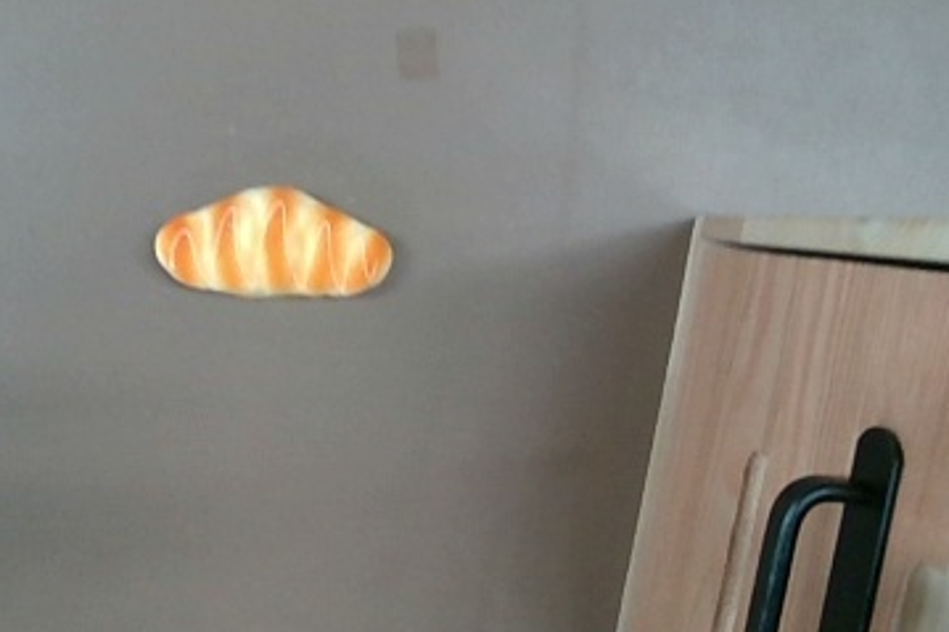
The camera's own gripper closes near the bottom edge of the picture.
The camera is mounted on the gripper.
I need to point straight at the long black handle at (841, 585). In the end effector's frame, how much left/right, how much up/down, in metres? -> 0.185 metres to the right, then 0.085 metres down
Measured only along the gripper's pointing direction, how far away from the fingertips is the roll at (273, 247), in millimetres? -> 423 millimetres
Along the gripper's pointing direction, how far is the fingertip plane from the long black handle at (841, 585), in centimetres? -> 19.1 centimetres
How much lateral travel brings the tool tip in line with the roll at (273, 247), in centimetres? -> 3.7 centimetres to the left
